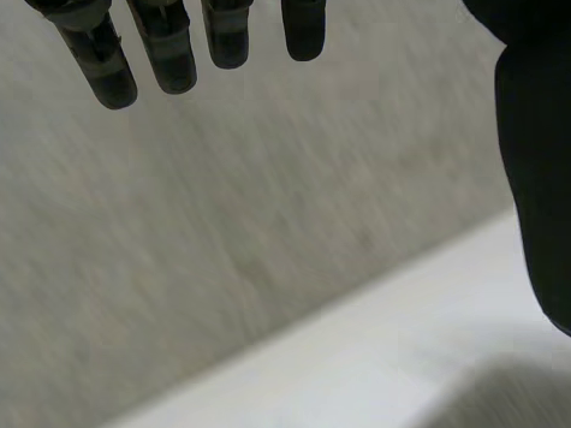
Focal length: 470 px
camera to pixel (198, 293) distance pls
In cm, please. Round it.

Roughly 64 centimetres.

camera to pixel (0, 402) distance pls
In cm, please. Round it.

Roughly 56 centimetres.

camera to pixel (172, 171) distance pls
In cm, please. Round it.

Roughly 64 centimetres.

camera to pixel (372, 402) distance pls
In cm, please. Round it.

Roughly 50 centimetres.

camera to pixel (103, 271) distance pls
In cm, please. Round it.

Roughly 60 centimetres.

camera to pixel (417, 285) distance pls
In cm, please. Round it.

Roughly 71 centimetres.

